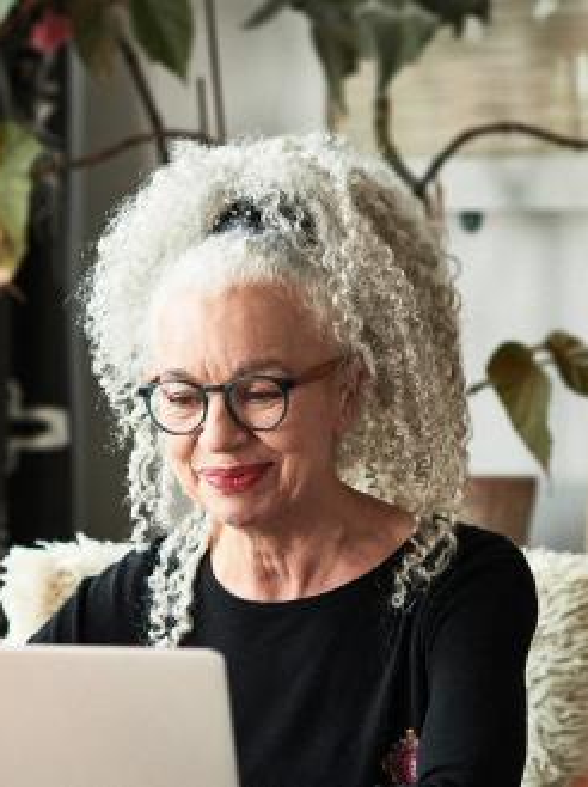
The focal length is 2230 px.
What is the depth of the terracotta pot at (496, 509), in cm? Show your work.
Opposite edges: (464, 503), (536, 503)
True span ≈ 9.8 cm
Apparent span = 536 - 464 = 72 px
Distance from the camera = focal length * true span / apparent span = 2230 * 9.8 / 72 = 303.5 cm
